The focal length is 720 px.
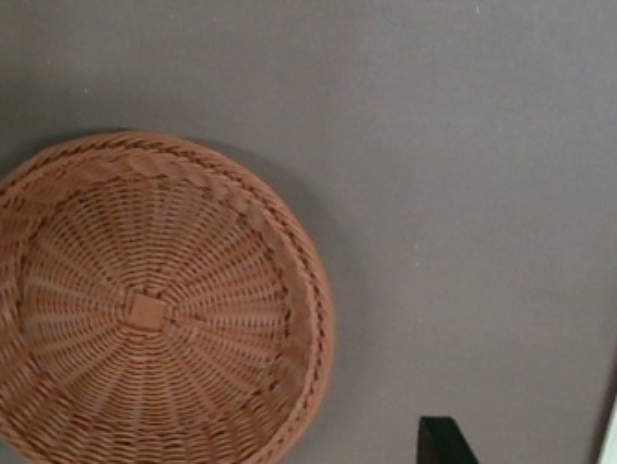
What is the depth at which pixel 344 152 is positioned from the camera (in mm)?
552

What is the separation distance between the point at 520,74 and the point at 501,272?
6.01 inches

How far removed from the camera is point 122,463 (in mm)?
579

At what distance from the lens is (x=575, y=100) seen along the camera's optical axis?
540 millimetres

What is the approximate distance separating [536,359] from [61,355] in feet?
1.258

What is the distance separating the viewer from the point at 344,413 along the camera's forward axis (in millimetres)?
604

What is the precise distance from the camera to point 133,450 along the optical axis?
0.586 metres

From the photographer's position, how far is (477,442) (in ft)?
1.994

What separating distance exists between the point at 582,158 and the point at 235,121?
26.4 cm

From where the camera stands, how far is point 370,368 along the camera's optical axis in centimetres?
59.4

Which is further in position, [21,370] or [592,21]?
[21,370]

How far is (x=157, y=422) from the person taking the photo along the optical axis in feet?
1.938

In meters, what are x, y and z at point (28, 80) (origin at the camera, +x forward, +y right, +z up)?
(0.542, -0.219, 0.118)

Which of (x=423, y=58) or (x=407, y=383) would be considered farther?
(x=407, y=383)

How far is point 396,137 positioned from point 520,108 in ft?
0.308

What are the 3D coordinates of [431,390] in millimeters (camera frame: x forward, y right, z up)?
(598, 99, -129)

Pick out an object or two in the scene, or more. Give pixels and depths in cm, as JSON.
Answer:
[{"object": "basket", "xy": [141, 311], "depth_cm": 56.7}]

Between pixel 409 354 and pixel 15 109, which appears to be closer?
pixel 15 109
